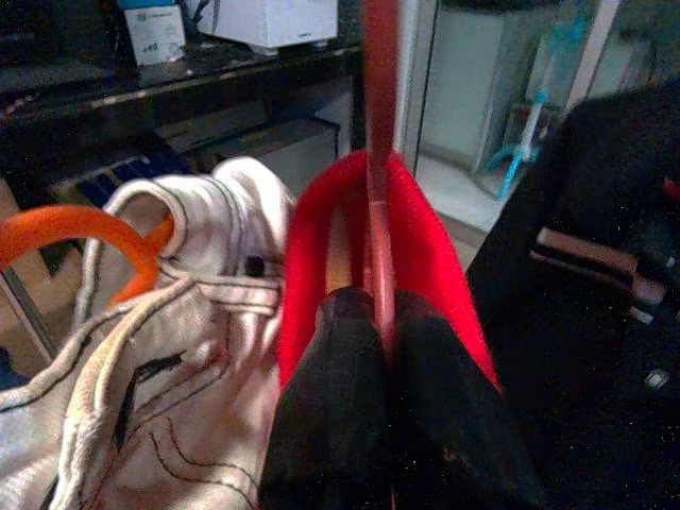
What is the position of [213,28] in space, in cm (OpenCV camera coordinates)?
(-25.6, -44.0, 83.8)

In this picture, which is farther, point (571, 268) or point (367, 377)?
point (571, 268)

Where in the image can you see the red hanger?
(379,191)

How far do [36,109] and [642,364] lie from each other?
0.722m

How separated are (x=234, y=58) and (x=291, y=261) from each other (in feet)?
2.442

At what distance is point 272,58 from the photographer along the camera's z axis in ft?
2.597

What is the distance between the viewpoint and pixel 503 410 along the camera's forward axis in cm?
6.2

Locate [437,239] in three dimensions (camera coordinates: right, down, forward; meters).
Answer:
(0.027, -0.004, 0.124)

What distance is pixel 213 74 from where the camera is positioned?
0.725 m

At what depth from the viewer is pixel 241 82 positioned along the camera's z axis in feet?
2.491

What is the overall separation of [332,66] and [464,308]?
0.865 meters

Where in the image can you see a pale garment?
[160,352]

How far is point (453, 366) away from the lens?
66 mm

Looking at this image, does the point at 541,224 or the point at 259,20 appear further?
the point at 259,20

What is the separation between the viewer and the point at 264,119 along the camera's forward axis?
1097mm

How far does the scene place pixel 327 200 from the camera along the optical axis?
0.461 feet

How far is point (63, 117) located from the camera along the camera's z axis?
593 mm

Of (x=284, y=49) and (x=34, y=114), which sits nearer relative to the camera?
(x=34, y=114)

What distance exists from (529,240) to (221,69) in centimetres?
60.2
